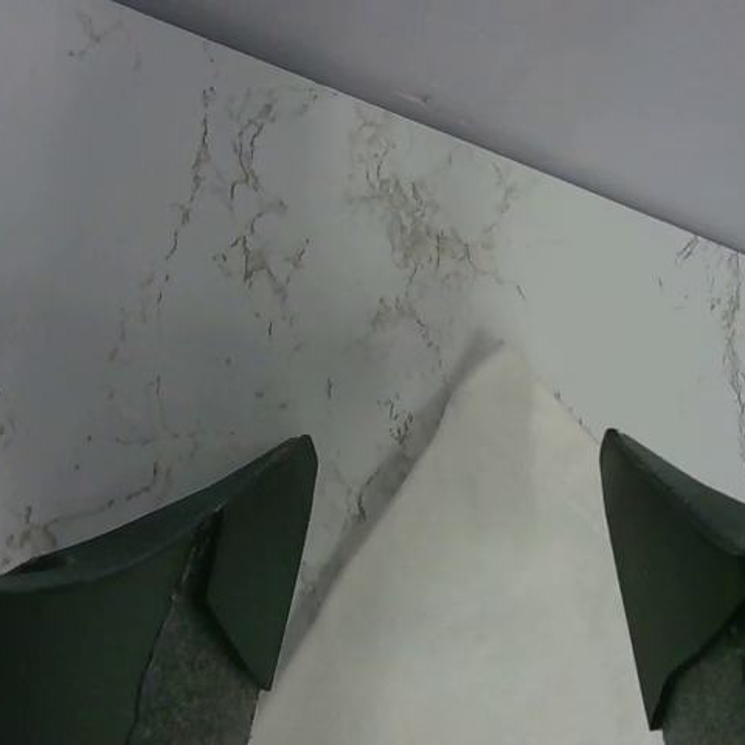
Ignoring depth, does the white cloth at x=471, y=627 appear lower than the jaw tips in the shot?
yes
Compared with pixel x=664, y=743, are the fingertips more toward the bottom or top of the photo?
top
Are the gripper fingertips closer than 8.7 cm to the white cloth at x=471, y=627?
yes
